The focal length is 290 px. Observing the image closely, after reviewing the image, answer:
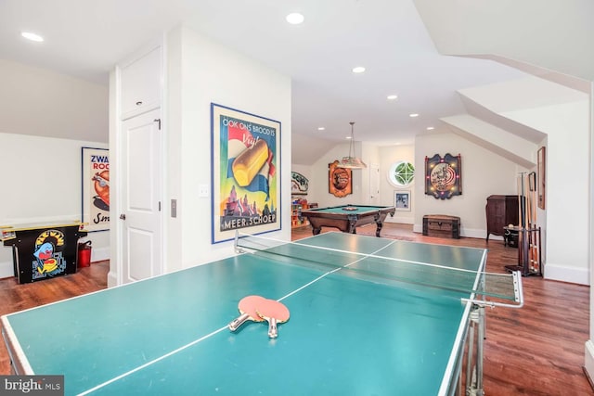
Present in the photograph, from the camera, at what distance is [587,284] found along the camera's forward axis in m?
3.52

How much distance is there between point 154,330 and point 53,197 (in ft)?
15.0

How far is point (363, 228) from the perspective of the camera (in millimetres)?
8367

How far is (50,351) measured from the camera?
0.81 m

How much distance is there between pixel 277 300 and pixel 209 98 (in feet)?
6.49

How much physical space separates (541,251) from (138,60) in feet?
18.3

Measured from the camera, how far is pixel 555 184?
144 inches

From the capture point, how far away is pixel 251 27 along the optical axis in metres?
2.38

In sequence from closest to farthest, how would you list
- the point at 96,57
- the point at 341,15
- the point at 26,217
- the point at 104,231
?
the point at 341,15 < the point at 96,57 < the point at 26,217 < the point at 104,231

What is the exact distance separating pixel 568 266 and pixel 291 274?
4074mm

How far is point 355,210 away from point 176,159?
12.8 ft

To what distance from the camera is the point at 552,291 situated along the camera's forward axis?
3.35m

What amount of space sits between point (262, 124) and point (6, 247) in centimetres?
391

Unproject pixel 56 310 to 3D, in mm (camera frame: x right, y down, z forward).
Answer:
(-894, 417, 1077)

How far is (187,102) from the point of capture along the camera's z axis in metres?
2.38

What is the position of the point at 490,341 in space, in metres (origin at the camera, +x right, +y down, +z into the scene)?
(1.54, 1.15, 2.31)

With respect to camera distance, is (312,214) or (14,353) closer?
(14,353)

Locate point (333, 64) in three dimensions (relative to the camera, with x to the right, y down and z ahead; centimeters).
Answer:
(39, -143, 309)

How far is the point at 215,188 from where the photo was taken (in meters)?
2.59

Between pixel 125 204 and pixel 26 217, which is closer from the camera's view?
pixel 125 204

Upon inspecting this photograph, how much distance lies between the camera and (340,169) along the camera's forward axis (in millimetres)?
9039

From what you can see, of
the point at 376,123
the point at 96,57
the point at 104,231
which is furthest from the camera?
the point at 376,123

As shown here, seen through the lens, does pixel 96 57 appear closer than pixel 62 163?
Yes
